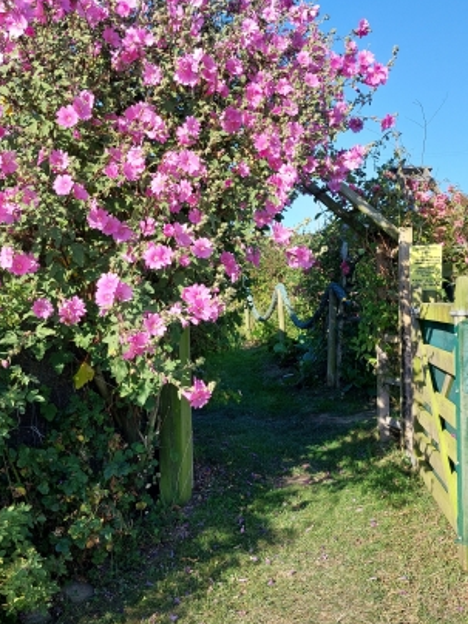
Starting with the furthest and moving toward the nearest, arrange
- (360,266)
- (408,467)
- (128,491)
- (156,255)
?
(360,266) > (408,467) > (128,491) > (156,255)

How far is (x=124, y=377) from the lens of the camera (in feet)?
11.5

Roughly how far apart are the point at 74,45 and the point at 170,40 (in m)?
0.50

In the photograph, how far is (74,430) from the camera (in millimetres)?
3733

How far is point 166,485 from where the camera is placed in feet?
14.7

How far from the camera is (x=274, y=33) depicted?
4.05m

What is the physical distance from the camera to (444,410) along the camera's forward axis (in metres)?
3.93

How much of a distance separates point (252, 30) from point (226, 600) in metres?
3.03

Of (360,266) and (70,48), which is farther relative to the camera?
(360,266)

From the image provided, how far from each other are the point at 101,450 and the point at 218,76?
2163 mm

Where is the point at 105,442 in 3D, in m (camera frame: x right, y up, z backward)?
(-0.73, -0.74, -3.89)

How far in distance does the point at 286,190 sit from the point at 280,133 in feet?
1.17

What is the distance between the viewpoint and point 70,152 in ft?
11.5

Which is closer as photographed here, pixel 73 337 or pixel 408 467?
pixel 73 337

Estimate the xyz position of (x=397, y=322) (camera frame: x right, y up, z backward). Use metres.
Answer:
(1.36, -0.08, -5.72)

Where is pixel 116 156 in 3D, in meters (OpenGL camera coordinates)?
(-0.57, 0.75, -3.32)

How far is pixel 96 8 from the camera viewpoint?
3391 mm

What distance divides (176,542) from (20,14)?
2954mm

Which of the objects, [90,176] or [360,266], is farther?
[360,266]

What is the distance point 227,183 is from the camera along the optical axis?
3545mm

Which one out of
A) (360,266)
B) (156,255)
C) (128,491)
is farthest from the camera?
(360,266)

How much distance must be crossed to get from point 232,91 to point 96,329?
5.14 feet

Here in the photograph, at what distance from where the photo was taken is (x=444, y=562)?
3.59 m
